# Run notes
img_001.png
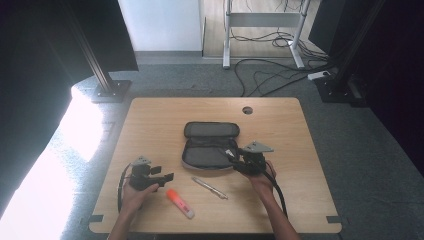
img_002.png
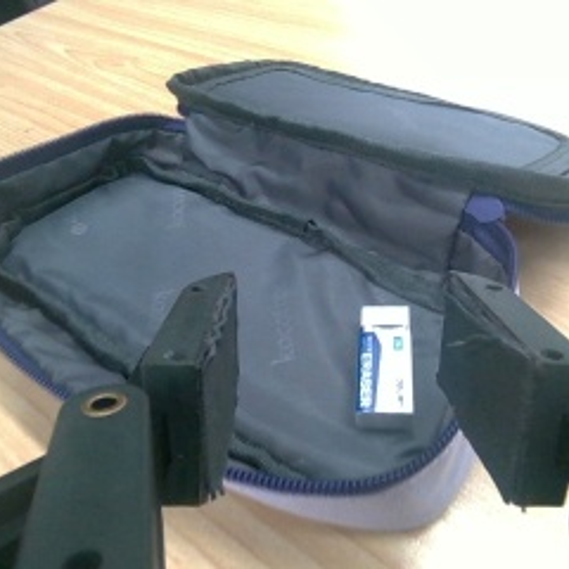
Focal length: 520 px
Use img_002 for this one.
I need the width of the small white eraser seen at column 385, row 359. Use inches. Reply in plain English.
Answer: Probably around 0.7 inches.
